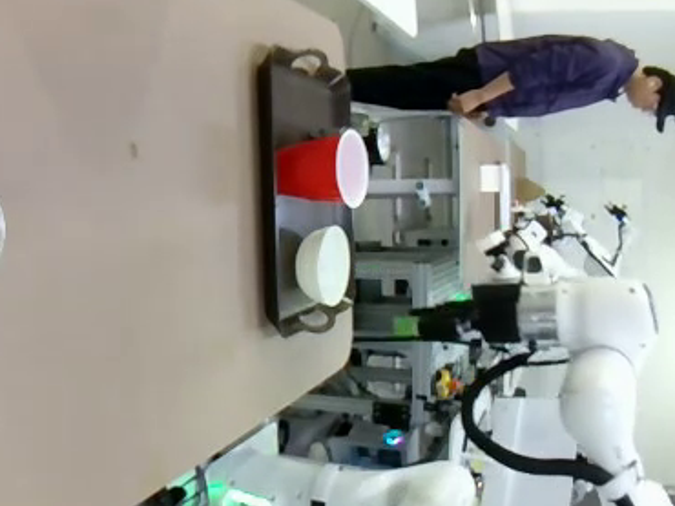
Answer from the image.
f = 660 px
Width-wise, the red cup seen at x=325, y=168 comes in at 92 mm.
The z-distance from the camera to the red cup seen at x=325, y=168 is 940 mm.
